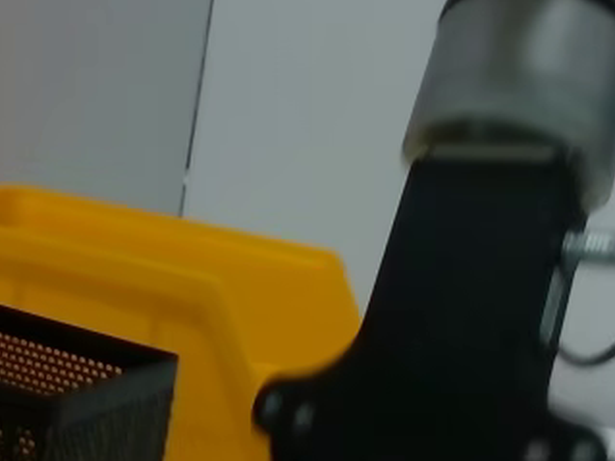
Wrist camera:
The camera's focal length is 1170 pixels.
Quick one: pixel (101, 346) or pixel (101, 4), which is farther out from the camera?
pixel (101, 4)
What depth does the camera see pixel (205, 153) at?
95.7 centimetres
Which has more distance from the camera: pixel (51, 62) or pixel (259, 81)?
pixel (259, 81)
